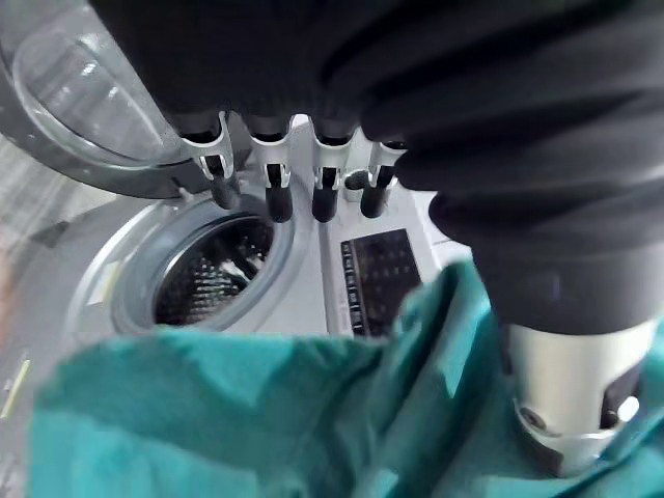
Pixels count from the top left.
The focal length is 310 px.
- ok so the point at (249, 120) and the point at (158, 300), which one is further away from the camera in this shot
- The point at (158, 300).
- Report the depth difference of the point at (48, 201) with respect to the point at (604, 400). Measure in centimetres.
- 63.3 cm.
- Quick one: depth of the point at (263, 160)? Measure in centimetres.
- 15.0 cm.
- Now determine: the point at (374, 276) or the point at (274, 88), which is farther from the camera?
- The point at (374, 276).
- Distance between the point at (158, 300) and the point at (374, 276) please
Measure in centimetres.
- 39.5 cm.
